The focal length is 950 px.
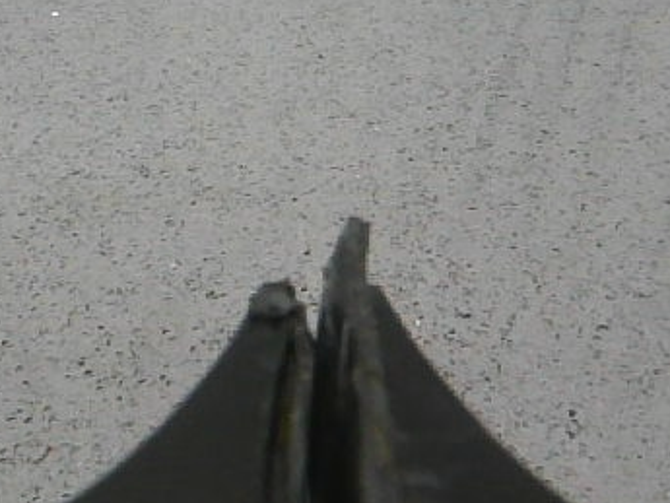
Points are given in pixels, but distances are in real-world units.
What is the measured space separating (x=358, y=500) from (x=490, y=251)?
0.946 feet

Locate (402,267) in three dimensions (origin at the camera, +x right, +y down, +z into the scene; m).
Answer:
(0.025, 0.006, 0.358)

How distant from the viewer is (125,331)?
0.331 m

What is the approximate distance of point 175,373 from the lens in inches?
12.50

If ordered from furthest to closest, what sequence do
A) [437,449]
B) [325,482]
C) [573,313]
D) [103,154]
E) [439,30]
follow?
[439,30], [103,154], [573,313], [325,482], [437,449]

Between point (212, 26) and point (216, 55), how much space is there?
3.2 centimetres

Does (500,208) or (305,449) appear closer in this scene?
(305,449)

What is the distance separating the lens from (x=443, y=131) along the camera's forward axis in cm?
42.9

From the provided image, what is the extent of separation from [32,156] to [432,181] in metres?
0.172

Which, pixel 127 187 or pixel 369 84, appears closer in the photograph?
pixel 127 187

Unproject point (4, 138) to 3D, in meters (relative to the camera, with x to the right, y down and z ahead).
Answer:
(-0.146, -0.050, 0.418)

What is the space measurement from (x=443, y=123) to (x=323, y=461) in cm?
34.1

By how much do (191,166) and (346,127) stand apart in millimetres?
74

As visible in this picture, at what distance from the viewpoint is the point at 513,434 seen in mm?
301

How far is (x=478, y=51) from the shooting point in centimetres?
48.6

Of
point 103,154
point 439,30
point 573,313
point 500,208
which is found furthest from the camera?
point 439,30

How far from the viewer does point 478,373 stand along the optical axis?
12.58 inches

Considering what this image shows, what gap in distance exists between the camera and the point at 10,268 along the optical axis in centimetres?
35.4

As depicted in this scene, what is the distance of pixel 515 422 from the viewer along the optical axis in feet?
1.000

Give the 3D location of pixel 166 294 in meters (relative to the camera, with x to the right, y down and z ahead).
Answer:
(-0.061, 0.015, 0.346)

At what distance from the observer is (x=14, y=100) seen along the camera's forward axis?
17.46 inches

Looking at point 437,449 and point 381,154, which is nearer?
point 437,449
